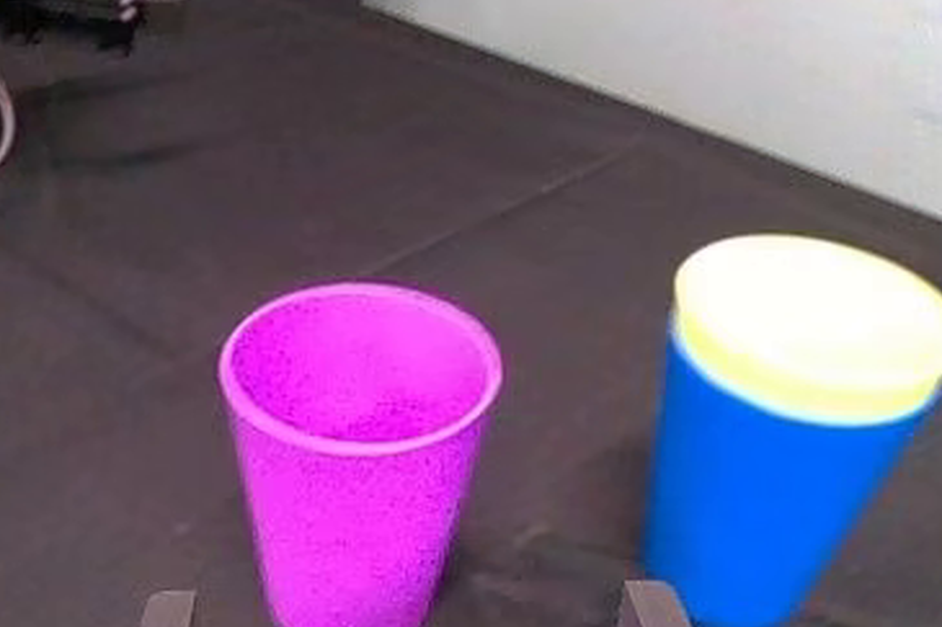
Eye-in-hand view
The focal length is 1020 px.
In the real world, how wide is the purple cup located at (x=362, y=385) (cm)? 5.6 cm
